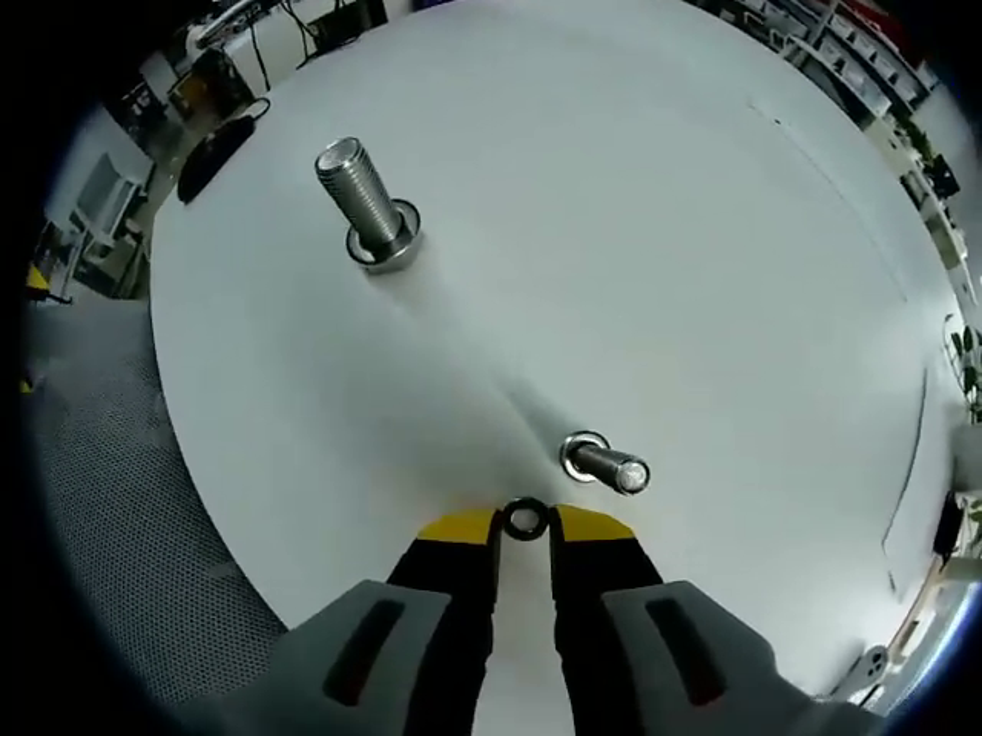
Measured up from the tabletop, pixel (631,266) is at 0.000m.
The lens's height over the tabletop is 0.131m.
